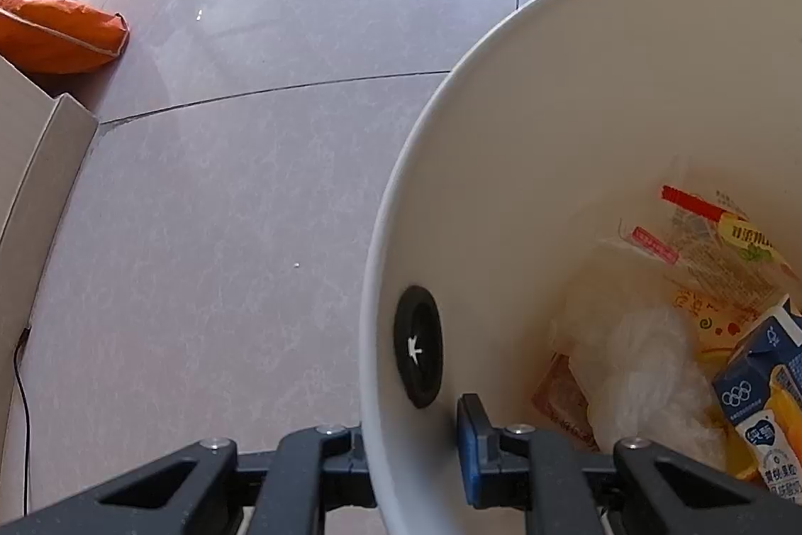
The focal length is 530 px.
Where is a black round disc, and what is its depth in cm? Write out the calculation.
Pixel: (418, 346)
Endpoints: (416, 285), (420, 408)
Size in the image = √((420 − 416)² + (408 − 285)²) = 123 px
Physical size ≈ 3.1 cm
Depth = focal length × physical size ÷ size in the image = 530 × 3.1 ÷ 123 = 13.4 cm
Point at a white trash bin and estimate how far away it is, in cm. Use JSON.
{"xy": [644, 15], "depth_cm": 15.4}
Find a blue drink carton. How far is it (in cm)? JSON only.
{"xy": [800, 421], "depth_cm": 18.2}
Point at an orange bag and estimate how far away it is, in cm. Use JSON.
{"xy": [49, 30], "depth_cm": 53.8}
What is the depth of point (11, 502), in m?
0.45
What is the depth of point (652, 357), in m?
0.23
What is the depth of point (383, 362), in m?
0.11
